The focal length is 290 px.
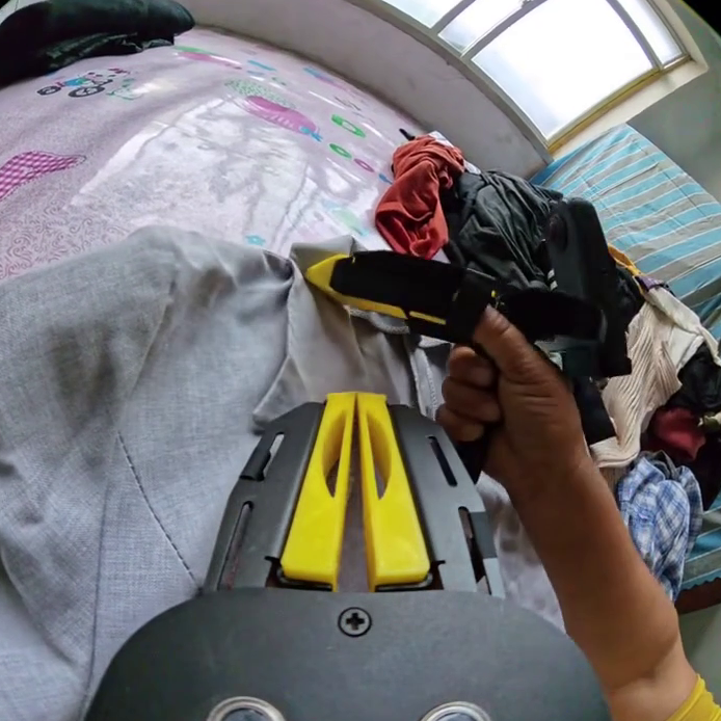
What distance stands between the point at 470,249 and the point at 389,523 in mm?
462

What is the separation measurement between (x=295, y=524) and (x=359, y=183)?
468 millimetres

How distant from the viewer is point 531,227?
0.505 metres

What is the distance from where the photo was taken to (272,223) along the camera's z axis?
0.246m

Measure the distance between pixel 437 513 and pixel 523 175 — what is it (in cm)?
213.2

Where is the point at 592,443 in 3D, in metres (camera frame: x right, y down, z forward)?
(0.370, 0.116, 0.366)

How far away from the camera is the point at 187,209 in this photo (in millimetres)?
197

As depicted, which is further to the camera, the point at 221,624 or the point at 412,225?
the point at 412,225

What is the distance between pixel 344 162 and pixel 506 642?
548 mm

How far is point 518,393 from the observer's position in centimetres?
13.3

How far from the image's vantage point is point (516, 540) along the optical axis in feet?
0.780

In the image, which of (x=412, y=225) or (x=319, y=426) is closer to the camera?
(x=319, y=426)

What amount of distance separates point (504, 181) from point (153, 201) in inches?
26.75

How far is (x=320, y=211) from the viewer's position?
0.997ft

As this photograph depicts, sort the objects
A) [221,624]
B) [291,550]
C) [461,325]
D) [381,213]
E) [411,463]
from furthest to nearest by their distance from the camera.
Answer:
1. [381,213]
2. [461,325]
3. [411,463]
4. [291,550]
5. [221,624]

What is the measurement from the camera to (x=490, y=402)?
14.7 cm

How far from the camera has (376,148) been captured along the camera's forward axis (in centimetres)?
58.8

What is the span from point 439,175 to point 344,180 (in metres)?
0.188

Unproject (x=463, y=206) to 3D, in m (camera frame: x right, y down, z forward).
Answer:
(0.192, -0.293, 0.498)

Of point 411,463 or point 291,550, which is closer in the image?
point 291,550

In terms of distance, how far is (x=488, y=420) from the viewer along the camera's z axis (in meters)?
0.150

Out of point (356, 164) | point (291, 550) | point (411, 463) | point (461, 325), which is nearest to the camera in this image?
point (291, 550)

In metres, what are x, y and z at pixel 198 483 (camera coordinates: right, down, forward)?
(-0.079, 0.058, 0.121)
